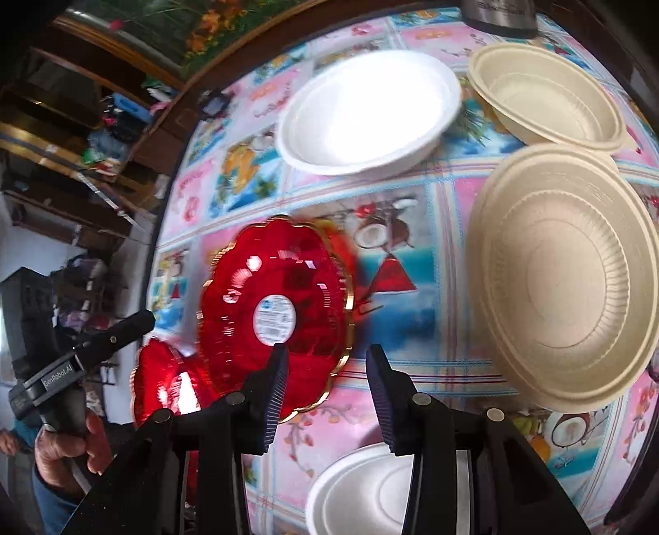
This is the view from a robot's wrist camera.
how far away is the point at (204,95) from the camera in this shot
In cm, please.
34.5 cm
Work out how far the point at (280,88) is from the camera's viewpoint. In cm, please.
30.3 cm
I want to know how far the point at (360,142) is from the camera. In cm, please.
20.4 cm
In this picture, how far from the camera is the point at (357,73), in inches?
6.7 in
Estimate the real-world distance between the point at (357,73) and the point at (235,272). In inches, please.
8.6 in
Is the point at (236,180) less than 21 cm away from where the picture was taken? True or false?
False
